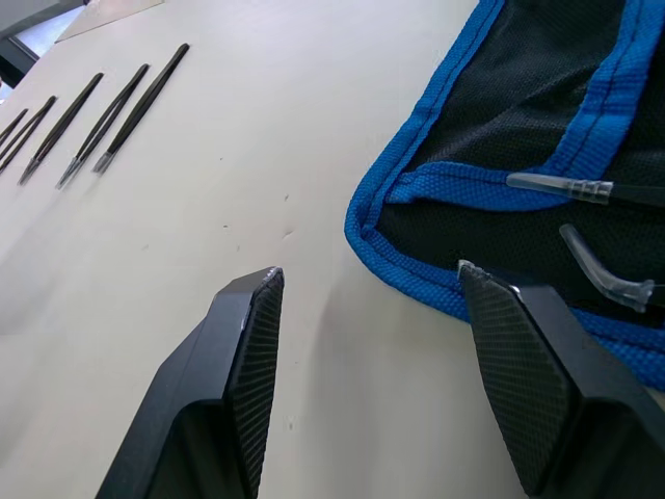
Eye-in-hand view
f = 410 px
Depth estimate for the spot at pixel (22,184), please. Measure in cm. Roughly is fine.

31 cm

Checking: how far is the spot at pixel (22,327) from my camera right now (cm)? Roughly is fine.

21 cm

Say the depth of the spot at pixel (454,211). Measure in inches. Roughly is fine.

4 in

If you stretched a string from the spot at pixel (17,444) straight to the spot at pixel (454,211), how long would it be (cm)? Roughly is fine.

19 cm

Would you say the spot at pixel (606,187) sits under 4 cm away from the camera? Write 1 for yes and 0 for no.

0

